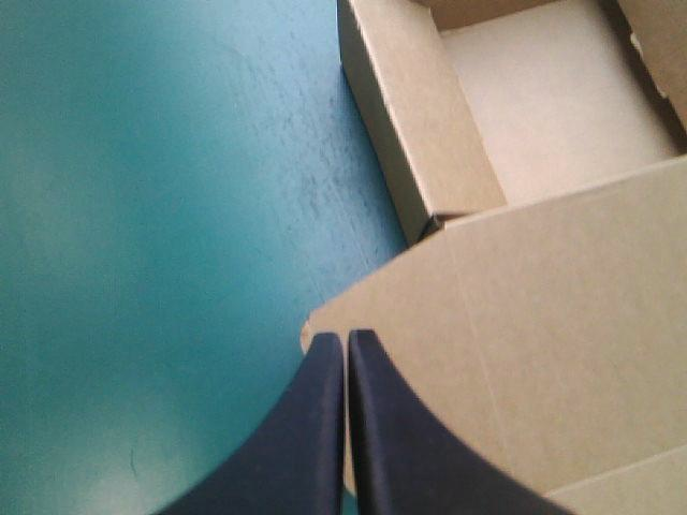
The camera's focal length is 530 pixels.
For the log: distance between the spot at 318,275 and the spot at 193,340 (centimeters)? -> 10.0
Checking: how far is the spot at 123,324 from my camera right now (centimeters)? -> 38.6
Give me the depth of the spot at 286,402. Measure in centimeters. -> 8.7
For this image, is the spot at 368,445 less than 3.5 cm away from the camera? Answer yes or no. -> no
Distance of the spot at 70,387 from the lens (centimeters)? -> 37.5
